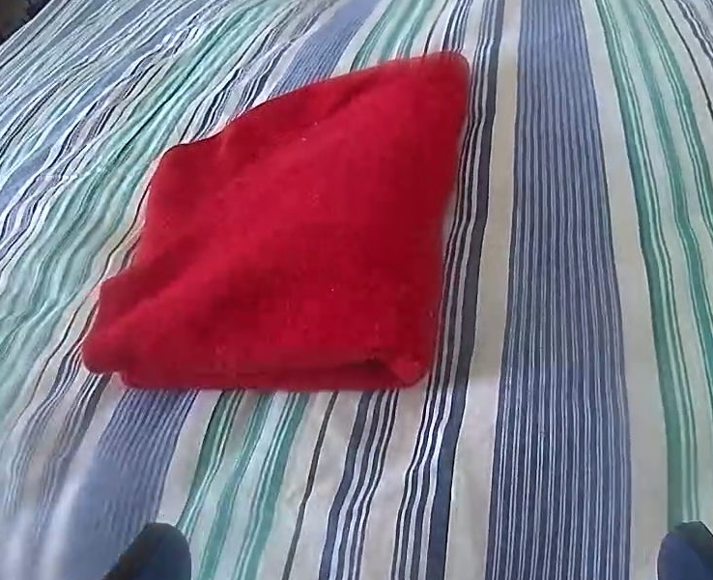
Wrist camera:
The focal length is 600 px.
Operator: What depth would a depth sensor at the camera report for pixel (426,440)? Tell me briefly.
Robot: Roughly 22.5 centimeters from the viewpoint.
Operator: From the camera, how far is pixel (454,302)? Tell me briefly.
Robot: 26.8 centimeters.
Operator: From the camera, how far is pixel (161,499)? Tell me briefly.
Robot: Approximately 24.1 centimeters.
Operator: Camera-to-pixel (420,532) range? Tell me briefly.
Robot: About 20.0 centimeters.
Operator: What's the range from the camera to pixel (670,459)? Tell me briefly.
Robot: It's roughly 19.2 centimeters from the lens.
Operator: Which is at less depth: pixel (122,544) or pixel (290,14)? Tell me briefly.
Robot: Pixel (122,544), I think.
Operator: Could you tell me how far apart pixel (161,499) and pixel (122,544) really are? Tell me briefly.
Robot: Approximately 2.8 centimeters.
